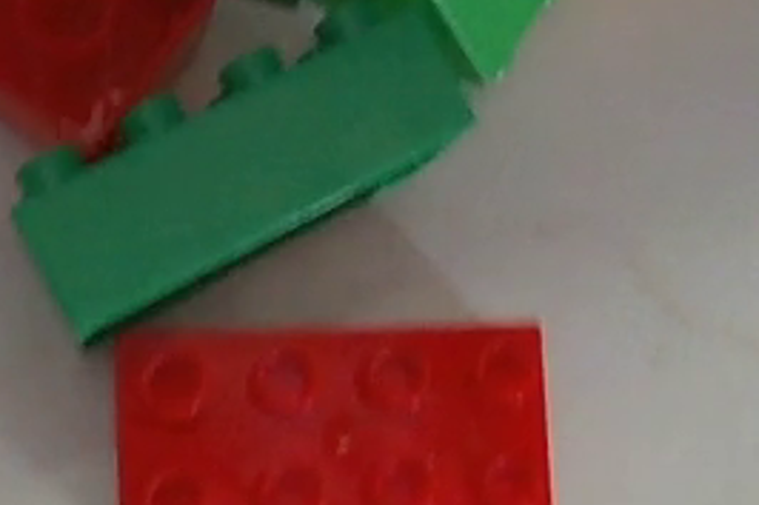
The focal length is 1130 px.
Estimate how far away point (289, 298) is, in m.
0.181
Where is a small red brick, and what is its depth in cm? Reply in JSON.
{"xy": [61, 1], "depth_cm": 15.7}
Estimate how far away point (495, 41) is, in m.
0.173
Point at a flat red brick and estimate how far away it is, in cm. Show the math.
Pixel: (335, 437)
Endpoints: (114, 443), (548, 422)
Apparent size = √((548 - 114)² + (443 - 422)²) = 435 px
Physical size ≈ 6.3 cm
Depth = focal length × physical size / apparent size = 1130 × 6.3 / 435 = 16.4 cm
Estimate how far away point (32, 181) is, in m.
0.149
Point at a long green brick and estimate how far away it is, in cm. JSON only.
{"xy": [243, 172], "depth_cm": 15.0}
